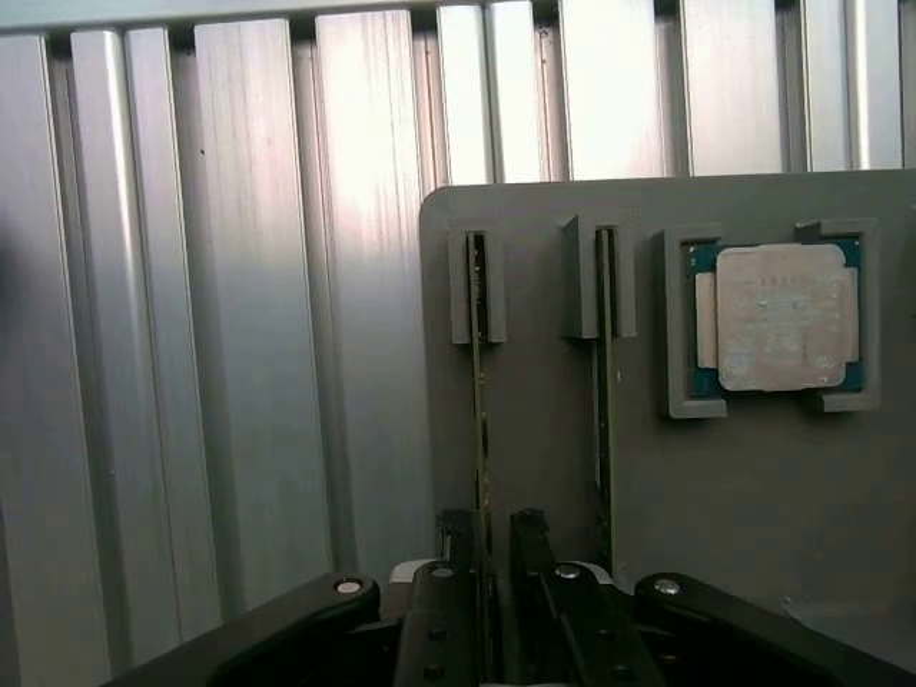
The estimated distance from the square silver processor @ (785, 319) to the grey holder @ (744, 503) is 61 mm.
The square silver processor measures 43 mm across.
